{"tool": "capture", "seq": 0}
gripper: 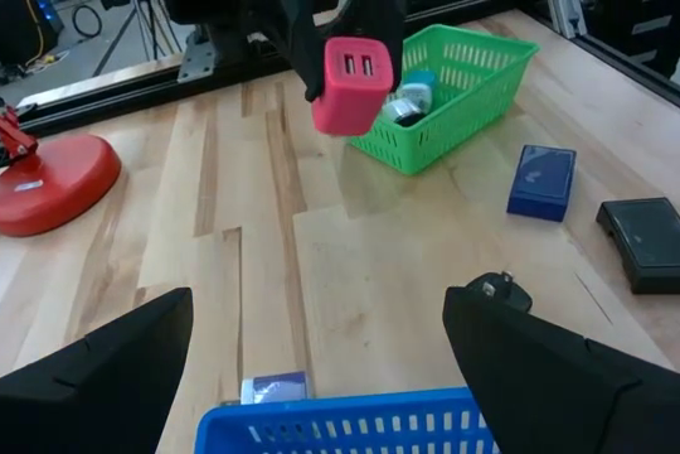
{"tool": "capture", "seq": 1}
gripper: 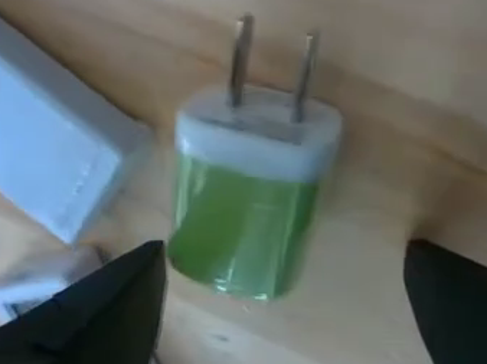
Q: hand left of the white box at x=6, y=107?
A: no
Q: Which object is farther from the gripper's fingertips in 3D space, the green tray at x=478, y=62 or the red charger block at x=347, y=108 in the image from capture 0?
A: the green tray
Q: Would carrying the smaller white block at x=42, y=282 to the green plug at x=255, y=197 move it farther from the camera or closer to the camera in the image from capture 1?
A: closer
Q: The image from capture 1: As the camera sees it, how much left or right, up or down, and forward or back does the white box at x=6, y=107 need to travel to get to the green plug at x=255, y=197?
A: right: 5.4 cm, down: 1.9 cm, back: 1.6 cm
